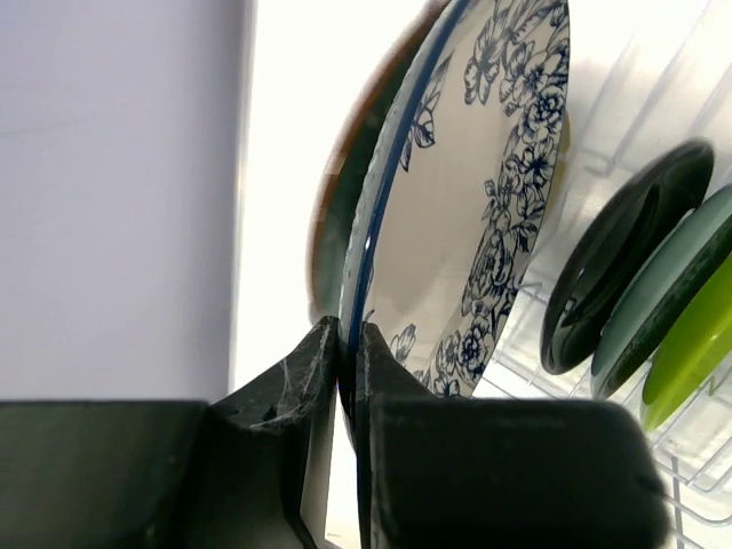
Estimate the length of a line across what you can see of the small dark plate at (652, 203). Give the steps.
True span ~ 14.1 cm
Edge pixels: (541, 358), (699, 139)
Apparent span = sqrt((699 - 541)**2 + (358 - 139)**2) = 270 px
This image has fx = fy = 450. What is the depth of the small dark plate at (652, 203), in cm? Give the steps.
Distance from the camera = focal length * true span / apparent span = 450 * 14.1 / 270 = 23.5 cm
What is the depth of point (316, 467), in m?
0.080
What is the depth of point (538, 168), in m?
0.242
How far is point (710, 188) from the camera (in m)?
0.298
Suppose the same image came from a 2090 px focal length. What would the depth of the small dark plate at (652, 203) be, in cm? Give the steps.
Distance from the camera = focal length * true span / apparent span = 2090 * 14.1 / 270 = 109.1 cm
